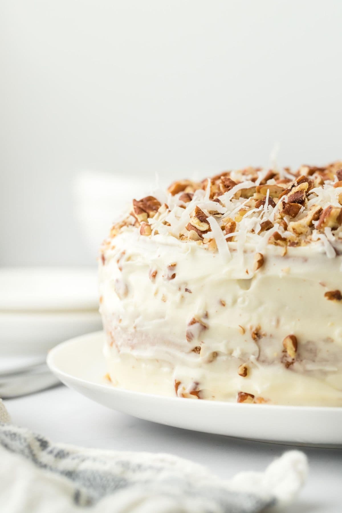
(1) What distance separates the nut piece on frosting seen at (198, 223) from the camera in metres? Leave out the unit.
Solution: 0.434
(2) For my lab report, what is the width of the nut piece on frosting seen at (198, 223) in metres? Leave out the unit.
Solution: 0.009
